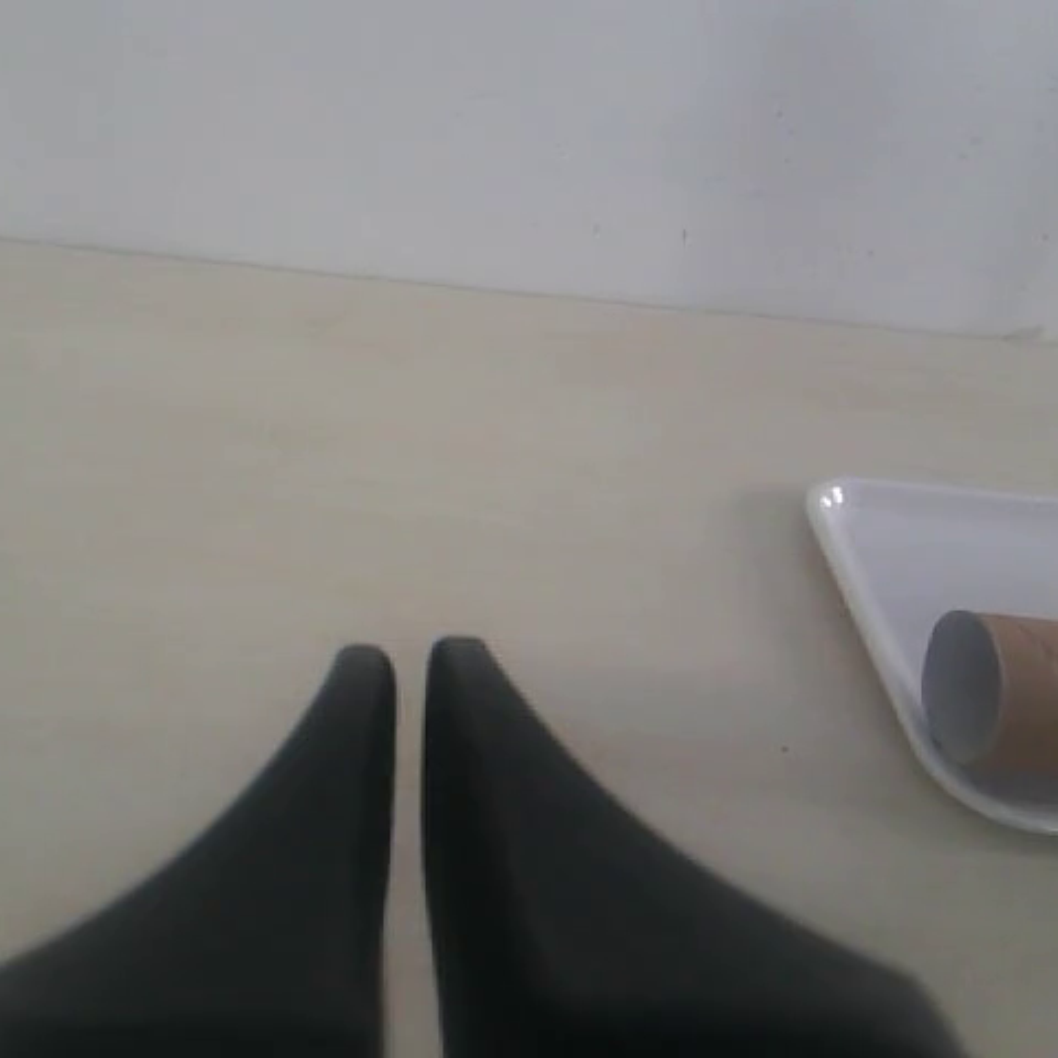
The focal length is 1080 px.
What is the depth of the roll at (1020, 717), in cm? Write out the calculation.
Actual size ≈ 5.0 cm
Opposite edges: (1018, 776), (1026, 618)
Size in pixels = √((1026 - 1018)² + (776 - 618)²) = 158 px
Distance = focal length × actual size / size in pixels = 1080 × 5.0 / 158 = 34.2 cm
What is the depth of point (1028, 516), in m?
0.496
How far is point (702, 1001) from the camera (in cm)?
5.3
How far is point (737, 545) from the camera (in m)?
0.469
